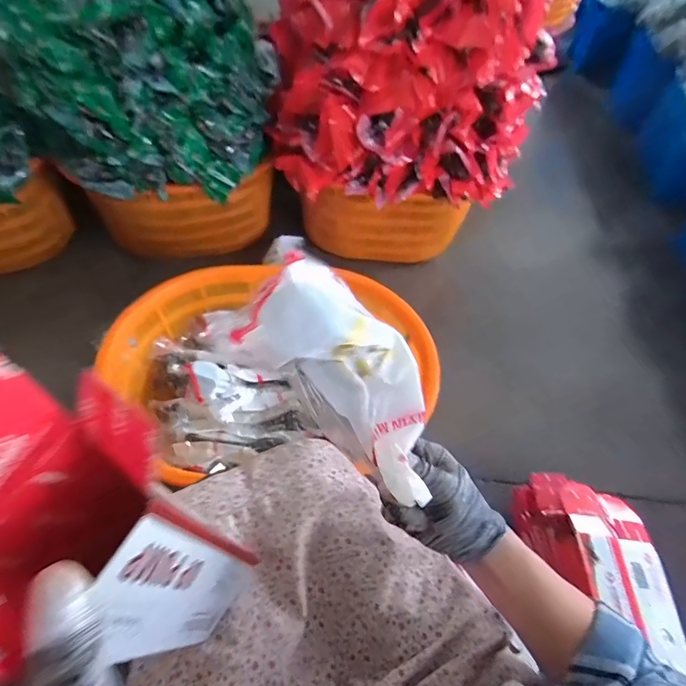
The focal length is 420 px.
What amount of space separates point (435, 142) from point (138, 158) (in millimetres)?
659

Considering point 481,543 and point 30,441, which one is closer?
point 30,441

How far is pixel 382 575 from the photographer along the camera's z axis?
0.425 m

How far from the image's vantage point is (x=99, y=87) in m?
0.863

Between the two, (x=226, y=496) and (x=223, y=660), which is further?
(x=226, y=496)

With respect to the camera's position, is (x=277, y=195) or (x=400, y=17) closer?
(x=400, y=17)

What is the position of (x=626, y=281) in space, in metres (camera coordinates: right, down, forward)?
(1.043, -0.221, 1.603)

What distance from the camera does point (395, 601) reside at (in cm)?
41.3

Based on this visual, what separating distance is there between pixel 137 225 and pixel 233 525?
3.507 ft

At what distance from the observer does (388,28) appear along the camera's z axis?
82.7 cm

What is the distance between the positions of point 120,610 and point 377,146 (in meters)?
0.948

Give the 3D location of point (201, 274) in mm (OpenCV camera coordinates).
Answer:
(-297, -141, 883)

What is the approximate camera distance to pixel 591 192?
1885 mm

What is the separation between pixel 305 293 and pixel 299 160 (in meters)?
0.829

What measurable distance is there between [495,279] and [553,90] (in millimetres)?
1293

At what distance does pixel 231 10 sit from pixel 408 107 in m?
0.452

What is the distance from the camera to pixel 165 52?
2.792ft

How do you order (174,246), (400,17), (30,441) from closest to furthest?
(30,441) < (400,17) < (174,246)

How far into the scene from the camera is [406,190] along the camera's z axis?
1074 mm

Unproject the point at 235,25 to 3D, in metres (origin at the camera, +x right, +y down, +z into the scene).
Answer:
(-0.238, -0.696, 0.963)

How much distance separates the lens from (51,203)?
3.968ft

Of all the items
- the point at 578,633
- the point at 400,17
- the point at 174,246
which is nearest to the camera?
the point at 578,633

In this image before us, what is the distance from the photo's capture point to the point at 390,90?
895mm
